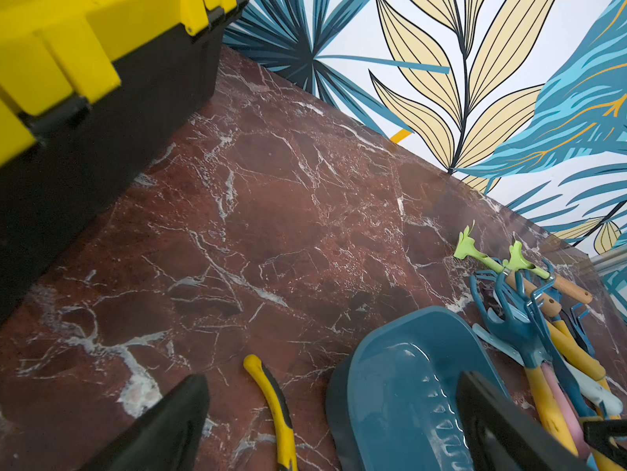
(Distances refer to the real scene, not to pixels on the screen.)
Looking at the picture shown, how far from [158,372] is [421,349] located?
24.7 centimetres

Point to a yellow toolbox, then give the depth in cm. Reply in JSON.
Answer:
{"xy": [38, 82], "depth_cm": 11.4}

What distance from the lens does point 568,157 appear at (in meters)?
0.486

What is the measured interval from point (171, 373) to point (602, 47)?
662 mm

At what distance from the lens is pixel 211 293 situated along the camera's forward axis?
242 millimetres

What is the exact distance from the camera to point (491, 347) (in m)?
0.347

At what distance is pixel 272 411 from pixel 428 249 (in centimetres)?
30.2

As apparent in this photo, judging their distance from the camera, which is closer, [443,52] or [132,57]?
[132,57]

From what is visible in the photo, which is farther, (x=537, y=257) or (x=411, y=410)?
(x=537, y=257)

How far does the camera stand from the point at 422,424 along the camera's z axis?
0.833 feet

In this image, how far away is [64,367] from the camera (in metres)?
0.184

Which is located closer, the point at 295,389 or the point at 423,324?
the point at 295,389

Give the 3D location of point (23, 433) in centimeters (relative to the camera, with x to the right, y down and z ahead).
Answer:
(-16.5, 10.6, 16.4)

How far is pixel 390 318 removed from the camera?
0.999ft

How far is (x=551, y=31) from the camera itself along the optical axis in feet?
1.173

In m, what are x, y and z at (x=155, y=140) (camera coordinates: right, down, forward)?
(-0.150, -0.085, 0.264)

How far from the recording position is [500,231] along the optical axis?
522 mm

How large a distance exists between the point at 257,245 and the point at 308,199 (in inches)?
3.82
